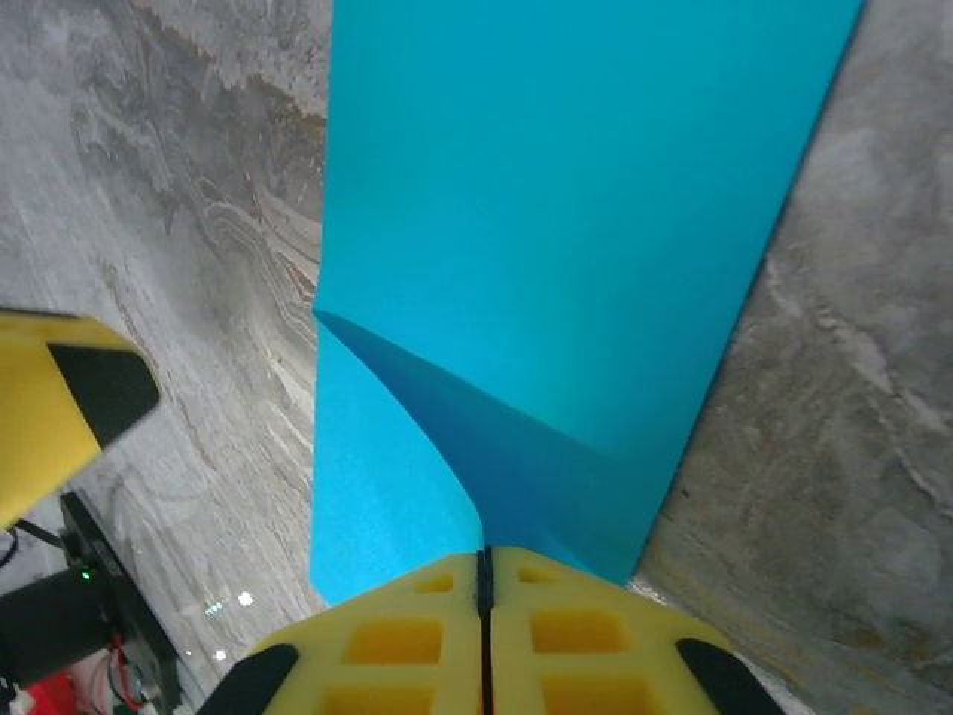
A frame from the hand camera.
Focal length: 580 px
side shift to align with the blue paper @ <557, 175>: Right 1.1 centimeters
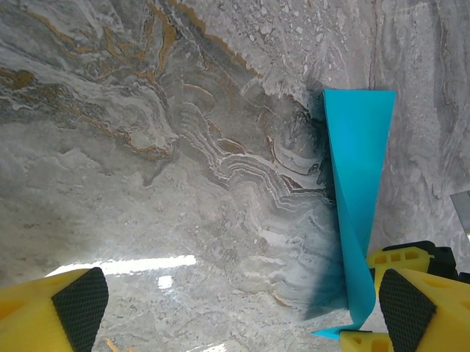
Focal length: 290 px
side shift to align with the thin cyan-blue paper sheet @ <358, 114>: Right 7.6 centimeters
